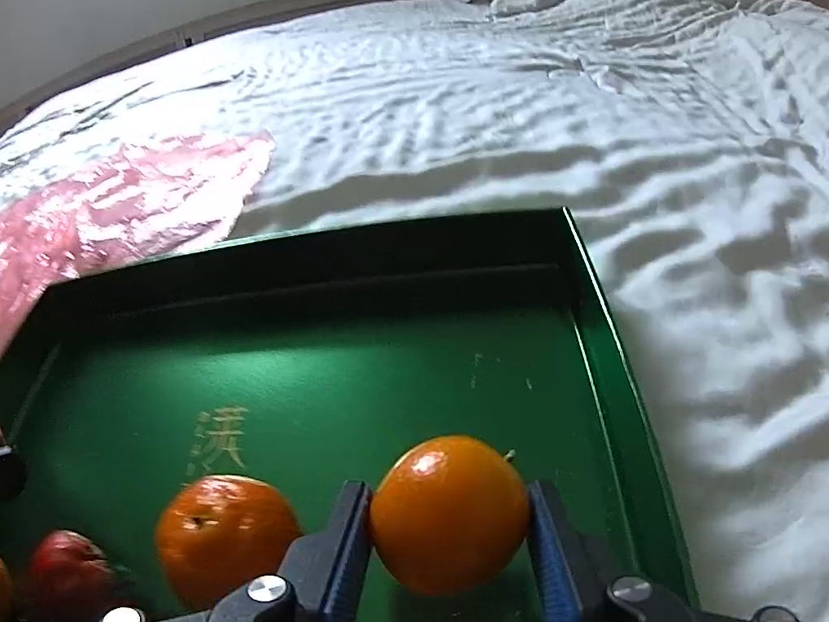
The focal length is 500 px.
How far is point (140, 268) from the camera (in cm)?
22.9
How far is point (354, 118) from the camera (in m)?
0.407
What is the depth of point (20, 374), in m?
0.203
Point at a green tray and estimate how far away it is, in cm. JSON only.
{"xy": [297, 359], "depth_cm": 21.2}
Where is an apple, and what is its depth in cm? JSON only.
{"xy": [71, 587], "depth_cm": 11.5}
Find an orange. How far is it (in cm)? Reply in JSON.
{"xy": [451, 510], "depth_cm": 9.9}
